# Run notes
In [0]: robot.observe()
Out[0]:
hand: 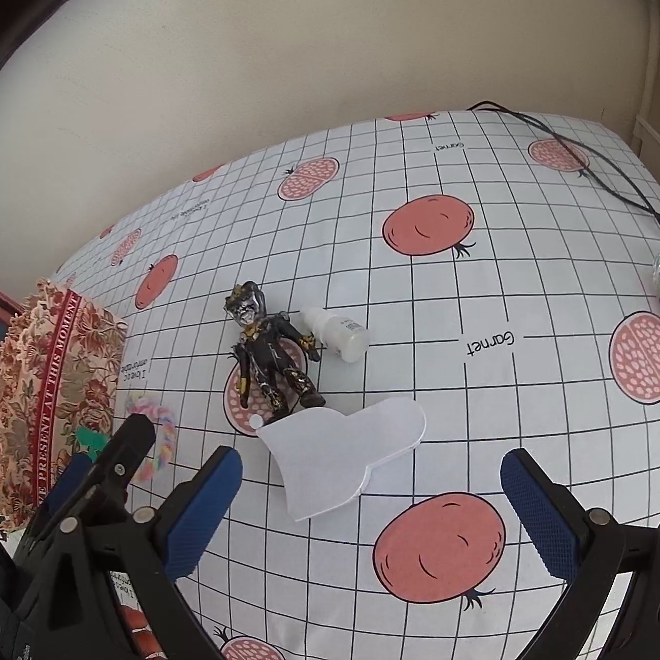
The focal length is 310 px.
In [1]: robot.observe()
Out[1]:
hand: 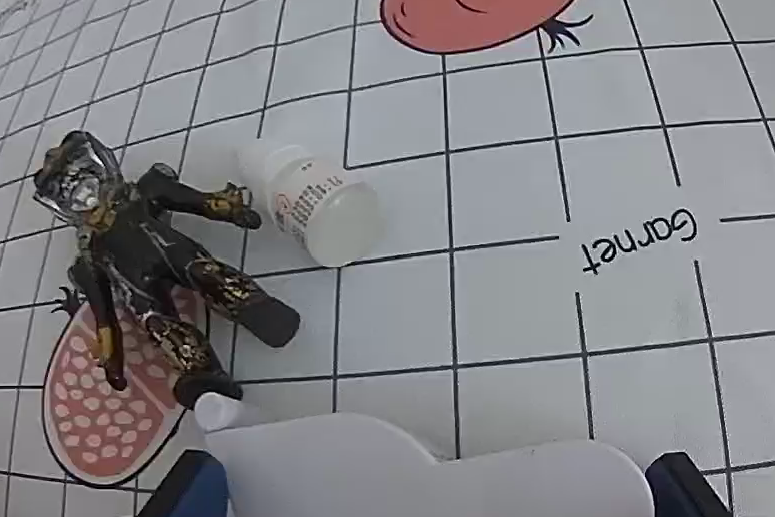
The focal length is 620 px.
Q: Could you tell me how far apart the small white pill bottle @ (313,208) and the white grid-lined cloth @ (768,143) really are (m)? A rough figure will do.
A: 0.12 meters.
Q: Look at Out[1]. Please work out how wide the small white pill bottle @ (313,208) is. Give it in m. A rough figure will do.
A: 0.02 meters.
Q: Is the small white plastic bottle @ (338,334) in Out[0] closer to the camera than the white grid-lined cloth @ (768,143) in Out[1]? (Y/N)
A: N.
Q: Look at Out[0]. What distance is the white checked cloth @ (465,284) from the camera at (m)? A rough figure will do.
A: 0.19 meters.
